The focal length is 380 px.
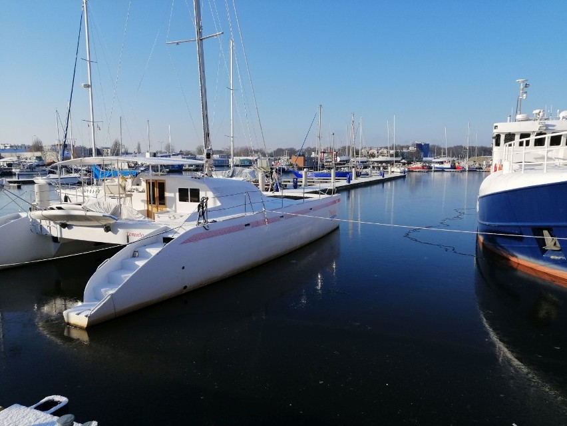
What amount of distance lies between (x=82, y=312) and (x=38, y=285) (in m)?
3.50

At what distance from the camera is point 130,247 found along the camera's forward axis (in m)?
8.31

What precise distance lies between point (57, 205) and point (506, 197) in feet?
40.8

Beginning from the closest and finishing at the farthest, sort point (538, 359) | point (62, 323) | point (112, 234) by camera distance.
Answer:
point (538, 359)
point (62, 323)
point (112, 234)

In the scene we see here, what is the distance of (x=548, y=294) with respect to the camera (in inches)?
361

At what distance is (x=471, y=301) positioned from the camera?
8.85 meters

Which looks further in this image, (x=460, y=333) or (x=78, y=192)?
(x=78, y=192)

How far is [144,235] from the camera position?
914 cm

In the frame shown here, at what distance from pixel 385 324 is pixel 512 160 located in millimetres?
9122

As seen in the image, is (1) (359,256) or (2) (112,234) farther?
(1) (359,256)

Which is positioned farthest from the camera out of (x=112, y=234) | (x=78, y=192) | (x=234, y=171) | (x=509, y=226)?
(x=234, y=171)

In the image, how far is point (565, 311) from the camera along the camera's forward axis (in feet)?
26.8

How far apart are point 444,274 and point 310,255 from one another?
443 centimetres

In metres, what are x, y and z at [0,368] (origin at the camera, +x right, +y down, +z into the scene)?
(-4.40, 2.41, 5.97)

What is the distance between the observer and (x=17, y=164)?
238 feet

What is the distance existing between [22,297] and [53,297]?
0.69 meters

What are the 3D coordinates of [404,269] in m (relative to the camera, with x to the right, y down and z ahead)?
(3.52, 1.65, 11.21)

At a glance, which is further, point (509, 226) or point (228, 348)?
point (509, 226)

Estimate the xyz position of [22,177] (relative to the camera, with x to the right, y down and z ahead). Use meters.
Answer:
(-39.84, -5.49, 58.78)

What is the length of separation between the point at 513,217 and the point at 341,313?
6.33 meters

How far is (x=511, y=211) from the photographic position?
35.9 ft

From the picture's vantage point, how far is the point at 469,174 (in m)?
68.9

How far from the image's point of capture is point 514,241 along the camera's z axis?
11.2 m
